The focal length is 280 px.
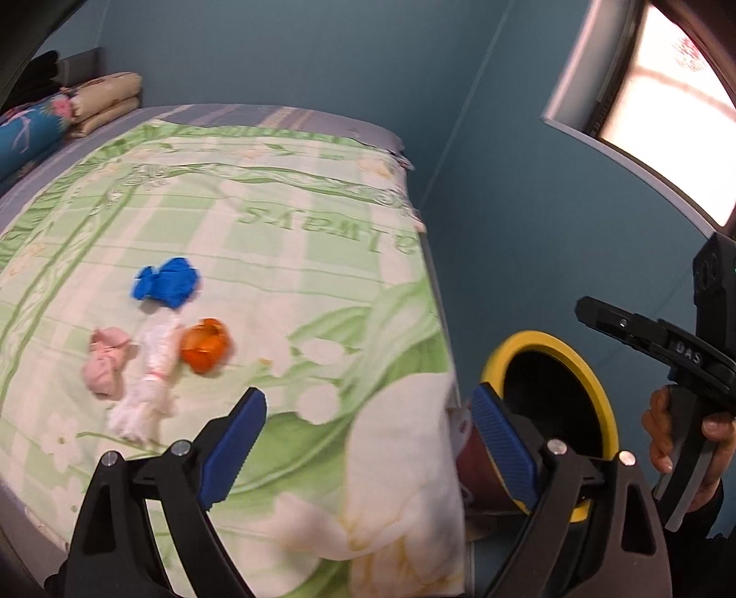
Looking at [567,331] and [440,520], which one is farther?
[567,331]

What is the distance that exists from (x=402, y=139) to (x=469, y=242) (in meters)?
0.84

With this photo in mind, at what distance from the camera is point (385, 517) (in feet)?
0.71

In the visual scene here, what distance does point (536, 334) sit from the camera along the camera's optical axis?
0.35m

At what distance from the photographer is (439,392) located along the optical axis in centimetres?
33.4

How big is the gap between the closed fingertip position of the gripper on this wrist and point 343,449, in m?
0.16

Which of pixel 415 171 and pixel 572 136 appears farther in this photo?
pixel 415 171

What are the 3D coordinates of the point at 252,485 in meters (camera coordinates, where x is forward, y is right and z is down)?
(0.205, -0.105, 0.155)

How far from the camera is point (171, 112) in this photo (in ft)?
3.12

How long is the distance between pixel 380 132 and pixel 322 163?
766 mm

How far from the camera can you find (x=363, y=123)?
1.27 metres

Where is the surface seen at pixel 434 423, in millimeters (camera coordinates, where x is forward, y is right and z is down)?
(300, 76, 127)

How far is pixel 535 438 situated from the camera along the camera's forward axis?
0.239ft

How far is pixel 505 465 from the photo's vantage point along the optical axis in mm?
77

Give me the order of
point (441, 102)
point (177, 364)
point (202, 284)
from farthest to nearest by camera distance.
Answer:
point (441, 102)
point (202, 284)
point (177, 364)

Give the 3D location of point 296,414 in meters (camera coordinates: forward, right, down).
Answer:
(0.268, -0.072, 0.103)

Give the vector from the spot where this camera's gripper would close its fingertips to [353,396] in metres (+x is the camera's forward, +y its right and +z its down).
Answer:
(0.169, -0.015, 0.056)

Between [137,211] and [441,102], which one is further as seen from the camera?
[441,102]

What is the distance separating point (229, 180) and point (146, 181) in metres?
0.23

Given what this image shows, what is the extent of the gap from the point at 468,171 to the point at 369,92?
28.52 inches

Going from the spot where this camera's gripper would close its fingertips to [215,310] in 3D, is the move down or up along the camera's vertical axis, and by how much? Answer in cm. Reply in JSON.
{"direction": "up", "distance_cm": 3.8}

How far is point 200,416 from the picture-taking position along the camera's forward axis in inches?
9.11

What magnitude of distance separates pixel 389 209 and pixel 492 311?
472 mm

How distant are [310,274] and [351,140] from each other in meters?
0.69

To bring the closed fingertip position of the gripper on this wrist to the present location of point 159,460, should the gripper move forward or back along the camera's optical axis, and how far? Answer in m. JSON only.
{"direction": "back", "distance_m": 0.073}

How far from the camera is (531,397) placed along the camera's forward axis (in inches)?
16.27

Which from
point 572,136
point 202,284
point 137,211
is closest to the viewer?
point 202,284
